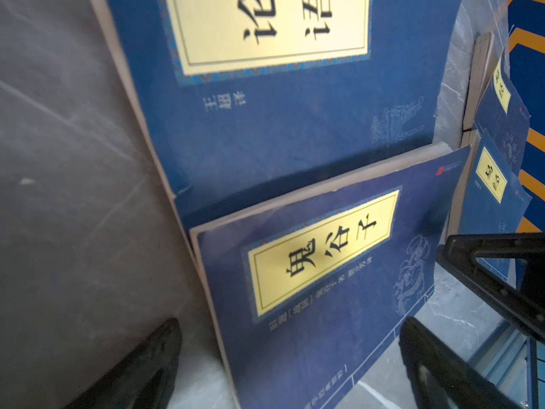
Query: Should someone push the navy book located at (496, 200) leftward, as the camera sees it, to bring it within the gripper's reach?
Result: Yes
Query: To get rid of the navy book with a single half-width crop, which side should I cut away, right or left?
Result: Right
